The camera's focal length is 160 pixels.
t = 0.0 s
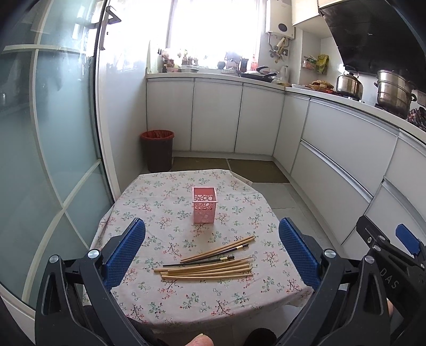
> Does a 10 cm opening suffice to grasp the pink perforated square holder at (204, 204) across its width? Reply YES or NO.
YES
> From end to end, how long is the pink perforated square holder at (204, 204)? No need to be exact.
12 cm
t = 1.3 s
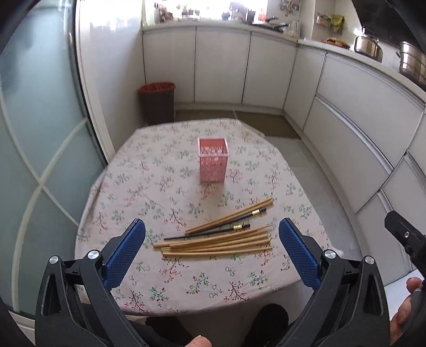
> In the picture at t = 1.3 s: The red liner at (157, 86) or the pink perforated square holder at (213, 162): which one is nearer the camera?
The pink perforated square holder
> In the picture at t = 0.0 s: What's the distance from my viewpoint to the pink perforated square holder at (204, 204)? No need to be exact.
49 cm
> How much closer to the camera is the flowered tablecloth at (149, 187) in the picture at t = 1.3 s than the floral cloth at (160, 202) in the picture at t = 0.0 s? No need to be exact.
17 cm
